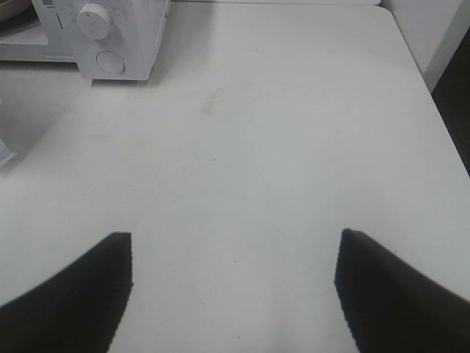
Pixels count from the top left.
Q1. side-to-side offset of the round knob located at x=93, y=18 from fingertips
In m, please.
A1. left: 0.154 metres

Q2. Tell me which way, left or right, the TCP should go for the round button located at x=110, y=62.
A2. left

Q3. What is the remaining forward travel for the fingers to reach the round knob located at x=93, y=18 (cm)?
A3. roughly 35.6 centimetres

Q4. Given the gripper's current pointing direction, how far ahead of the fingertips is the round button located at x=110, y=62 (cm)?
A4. roughly 40.7 centimetres

